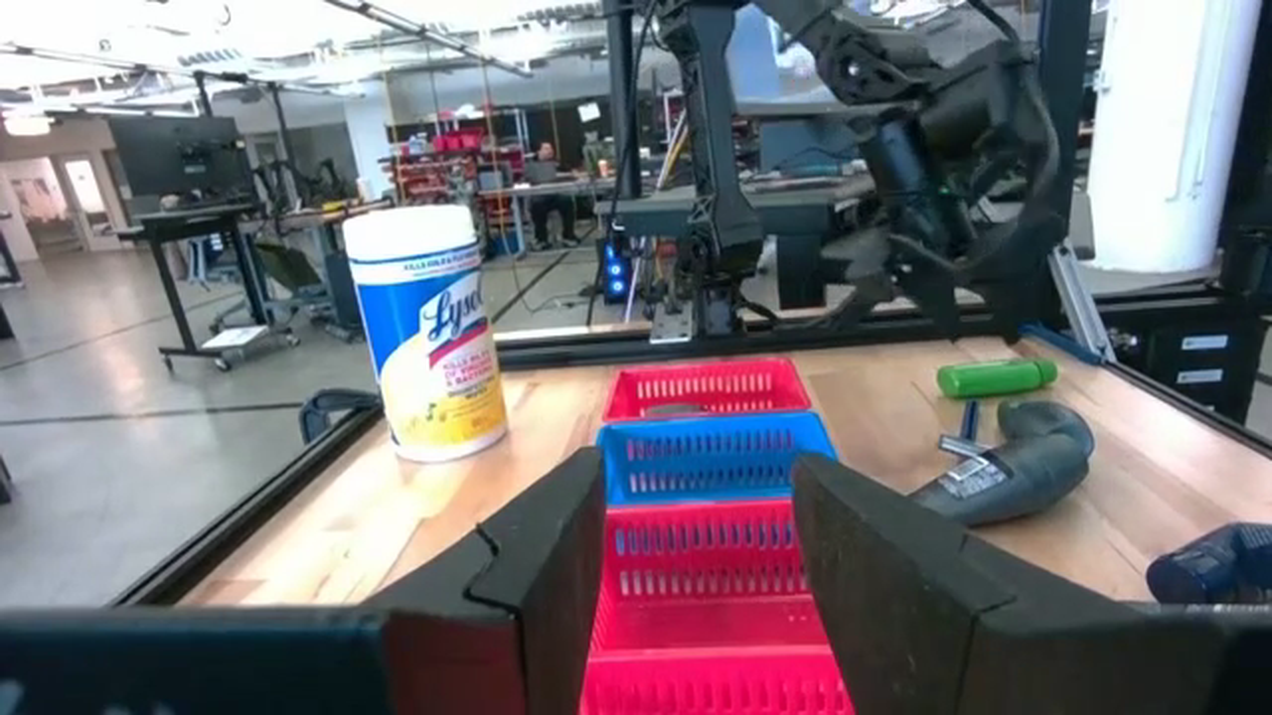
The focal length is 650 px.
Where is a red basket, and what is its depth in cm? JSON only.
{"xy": [748, 386], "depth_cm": 44.9}
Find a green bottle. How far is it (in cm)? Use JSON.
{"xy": [1004, 376], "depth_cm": 49.9}
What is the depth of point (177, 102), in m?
4.07
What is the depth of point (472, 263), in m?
0.49
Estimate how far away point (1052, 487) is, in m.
0.36
